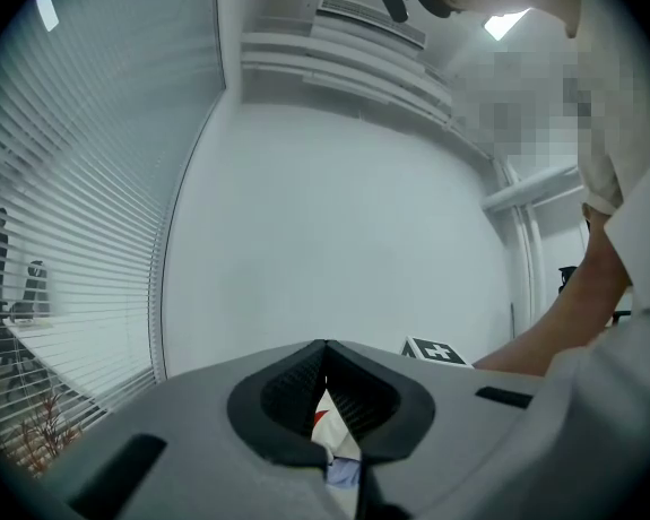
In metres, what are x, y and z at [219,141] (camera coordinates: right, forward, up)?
(-0.722, 0.918, 0.811)

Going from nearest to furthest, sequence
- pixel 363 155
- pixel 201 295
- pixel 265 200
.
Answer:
pixel 201 295, pixel 265 200, pixel 363 155

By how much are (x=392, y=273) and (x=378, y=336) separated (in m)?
0.422

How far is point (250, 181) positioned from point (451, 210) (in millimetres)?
1728

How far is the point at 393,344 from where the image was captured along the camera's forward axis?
1.010 meters

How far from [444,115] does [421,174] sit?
756mm

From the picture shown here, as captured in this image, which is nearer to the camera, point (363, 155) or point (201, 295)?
point (201, 295)

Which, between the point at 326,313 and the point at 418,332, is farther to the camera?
the point at 418,332

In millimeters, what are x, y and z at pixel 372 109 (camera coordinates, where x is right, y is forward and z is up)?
(492, 1379, 1559)

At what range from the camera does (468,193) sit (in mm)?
1531

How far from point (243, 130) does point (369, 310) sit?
5.059ft

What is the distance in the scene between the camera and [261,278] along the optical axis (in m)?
0.893

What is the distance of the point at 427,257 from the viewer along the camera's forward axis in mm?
1193

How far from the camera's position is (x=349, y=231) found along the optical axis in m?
1.068

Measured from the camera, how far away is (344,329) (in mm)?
954

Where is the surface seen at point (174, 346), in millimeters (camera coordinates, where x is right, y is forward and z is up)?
(-684, 579, -398)

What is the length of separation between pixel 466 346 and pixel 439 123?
2182mm

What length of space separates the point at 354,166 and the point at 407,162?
0.585m

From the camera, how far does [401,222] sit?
118.7cm

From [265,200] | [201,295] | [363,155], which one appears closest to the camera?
[201,295]

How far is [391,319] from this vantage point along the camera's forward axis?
103.5 cm

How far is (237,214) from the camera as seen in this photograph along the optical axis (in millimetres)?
914

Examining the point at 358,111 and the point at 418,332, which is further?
the point at 358,111
